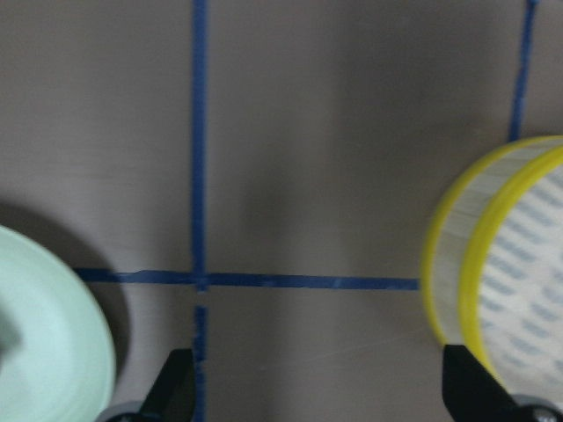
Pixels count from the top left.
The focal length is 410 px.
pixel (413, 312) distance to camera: 33.9 centimeters
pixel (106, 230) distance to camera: 29.1 centimeters
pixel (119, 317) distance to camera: 30.4 centimeters
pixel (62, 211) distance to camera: 28.5 centimeters
